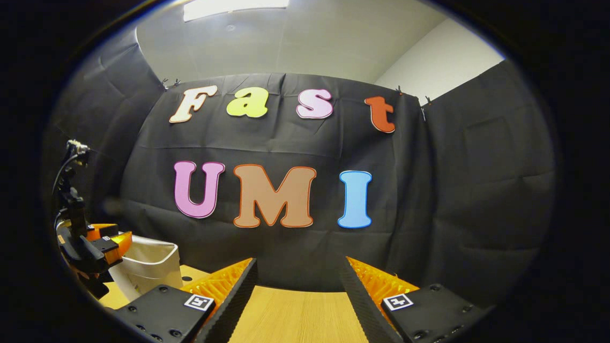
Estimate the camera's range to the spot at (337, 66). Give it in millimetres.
2249
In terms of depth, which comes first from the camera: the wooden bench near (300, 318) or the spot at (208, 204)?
wooden bench near (300, 318)
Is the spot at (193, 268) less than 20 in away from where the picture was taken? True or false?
false
